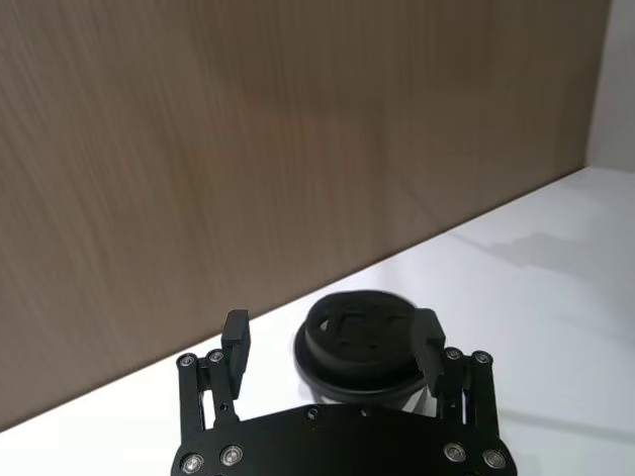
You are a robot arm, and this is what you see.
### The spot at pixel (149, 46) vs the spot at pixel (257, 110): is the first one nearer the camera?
yes

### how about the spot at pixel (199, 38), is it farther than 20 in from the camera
no

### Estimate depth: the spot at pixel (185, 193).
13.7 in

